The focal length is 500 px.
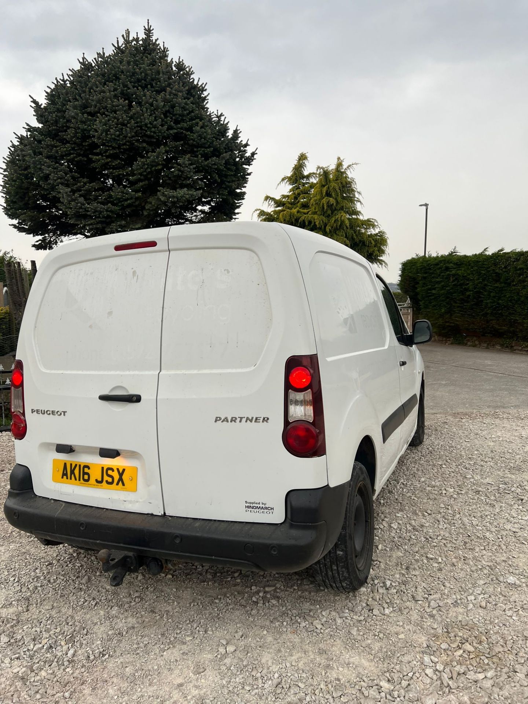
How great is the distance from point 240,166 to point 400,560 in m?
14.3

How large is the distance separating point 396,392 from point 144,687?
242cm

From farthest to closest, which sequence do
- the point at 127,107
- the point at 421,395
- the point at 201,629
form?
1. the point at 127,107
2. the point at 421,395
3. the point at 201,629

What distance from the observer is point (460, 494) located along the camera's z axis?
13.6 ft

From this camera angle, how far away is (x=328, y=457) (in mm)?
2211

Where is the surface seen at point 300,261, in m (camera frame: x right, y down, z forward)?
(0.17, -0.41, 2.30)

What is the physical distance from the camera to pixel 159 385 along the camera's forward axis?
2.30 meters

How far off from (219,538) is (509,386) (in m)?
8.66

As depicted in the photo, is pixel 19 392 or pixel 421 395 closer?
pixel 19 392

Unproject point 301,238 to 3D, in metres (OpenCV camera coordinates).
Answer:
(0.18, -0.55, 2.41)

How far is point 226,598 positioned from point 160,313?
1.57m

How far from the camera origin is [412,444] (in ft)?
17.9

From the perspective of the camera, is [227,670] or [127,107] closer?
[227,670]

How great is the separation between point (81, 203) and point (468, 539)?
1278 centimetres

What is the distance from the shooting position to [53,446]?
2.57 m

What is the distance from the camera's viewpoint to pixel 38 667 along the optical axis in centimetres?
219

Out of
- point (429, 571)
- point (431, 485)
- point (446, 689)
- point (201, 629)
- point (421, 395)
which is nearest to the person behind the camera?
point (446, 689)

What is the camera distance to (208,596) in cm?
271

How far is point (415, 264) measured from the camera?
18.3 m

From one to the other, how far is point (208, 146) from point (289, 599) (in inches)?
544

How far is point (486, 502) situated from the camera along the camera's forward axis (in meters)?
3.98

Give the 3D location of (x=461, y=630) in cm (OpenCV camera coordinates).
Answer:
(94, 132, 238)

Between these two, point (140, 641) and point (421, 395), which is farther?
point (421, 395)
